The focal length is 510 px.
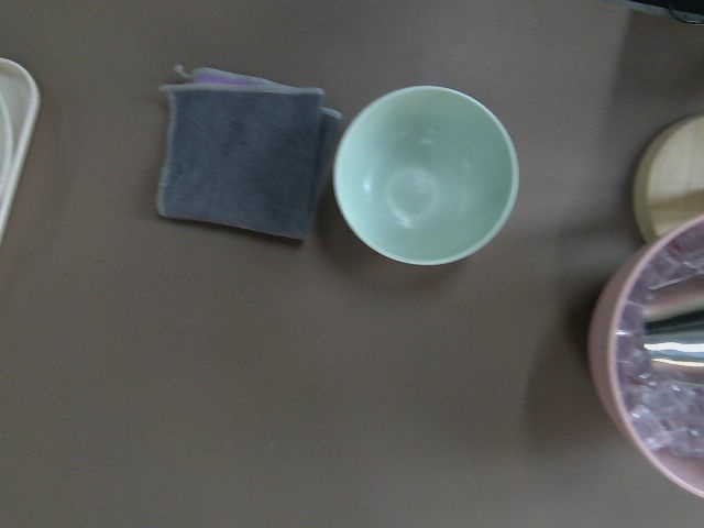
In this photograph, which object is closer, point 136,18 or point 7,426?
point 7,426

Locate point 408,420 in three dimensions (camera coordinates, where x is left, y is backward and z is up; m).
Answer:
(-0.045, -0.416, -0.130)

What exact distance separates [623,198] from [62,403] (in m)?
0.496

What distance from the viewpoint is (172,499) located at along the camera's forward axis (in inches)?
15.97

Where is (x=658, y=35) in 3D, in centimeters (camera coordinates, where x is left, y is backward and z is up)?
(-27.0, -44.8, 20.1)

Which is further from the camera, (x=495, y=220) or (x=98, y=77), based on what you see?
(x=98, y=77)

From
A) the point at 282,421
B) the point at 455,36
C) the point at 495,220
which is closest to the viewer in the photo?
the point at 495,220

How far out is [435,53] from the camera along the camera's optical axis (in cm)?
44.1

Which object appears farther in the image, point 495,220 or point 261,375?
point 261,375

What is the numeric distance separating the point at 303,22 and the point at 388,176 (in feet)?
0.508

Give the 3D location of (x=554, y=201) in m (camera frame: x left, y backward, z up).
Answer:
(-0.172, -0.434, 0.052)

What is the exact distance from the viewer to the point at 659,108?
1.452 ft

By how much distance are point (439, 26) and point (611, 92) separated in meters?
0.160

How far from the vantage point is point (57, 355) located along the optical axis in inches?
16.19

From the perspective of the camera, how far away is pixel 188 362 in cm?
41.4

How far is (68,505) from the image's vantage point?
402mm

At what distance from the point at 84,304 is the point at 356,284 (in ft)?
0.733

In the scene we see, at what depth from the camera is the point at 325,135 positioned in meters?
0.421

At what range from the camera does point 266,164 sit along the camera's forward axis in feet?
1.375

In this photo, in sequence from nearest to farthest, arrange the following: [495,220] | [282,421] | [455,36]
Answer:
[495,220]
[282,421]
[455,36]

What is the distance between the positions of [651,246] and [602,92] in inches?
6.75

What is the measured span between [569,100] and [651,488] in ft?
1.093

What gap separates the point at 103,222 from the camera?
1.377 ft
